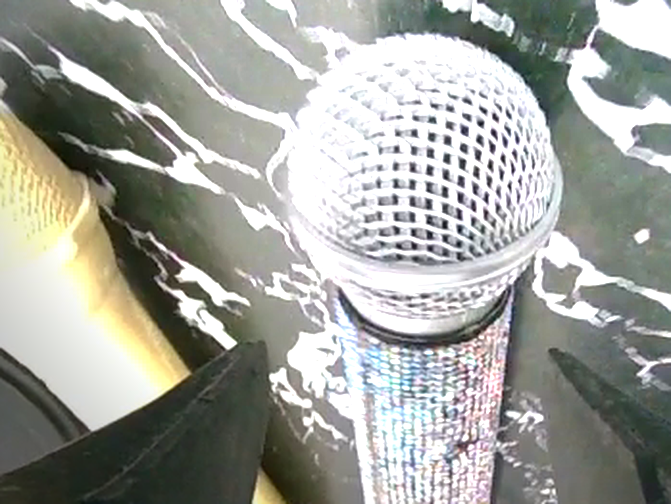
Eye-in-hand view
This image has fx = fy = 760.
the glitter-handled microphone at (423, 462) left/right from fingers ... 0.5 cm to the right
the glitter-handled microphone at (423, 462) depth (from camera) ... 18.5 cm
